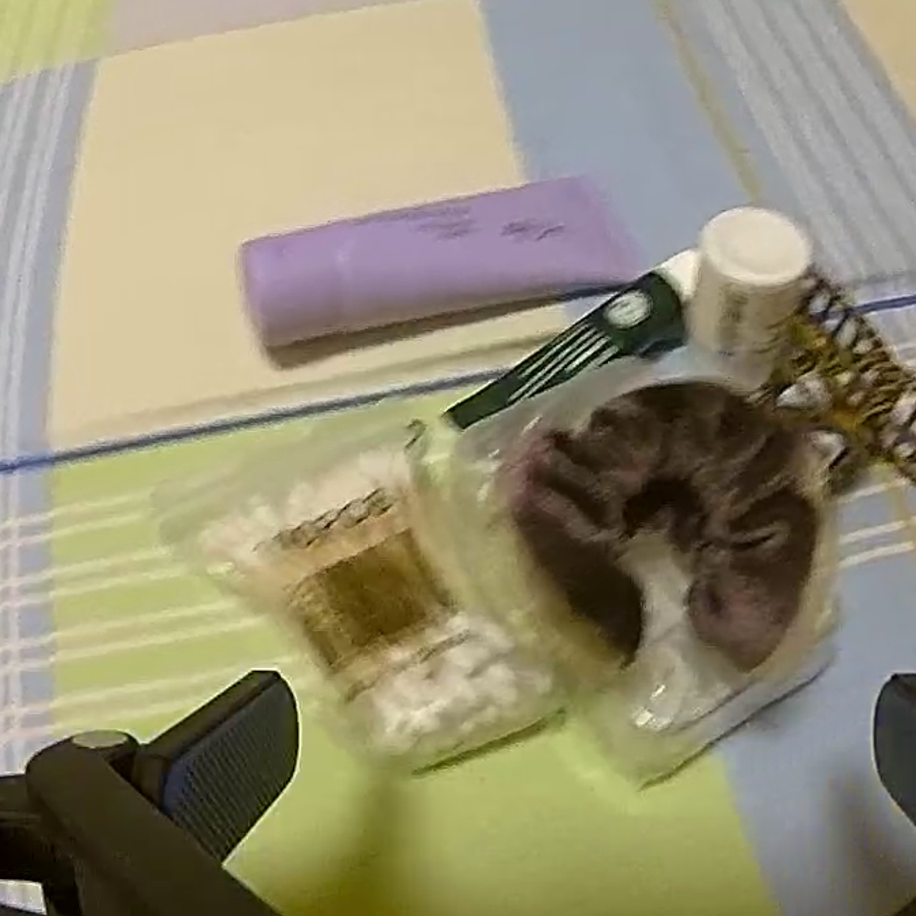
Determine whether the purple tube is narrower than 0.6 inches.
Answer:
No.
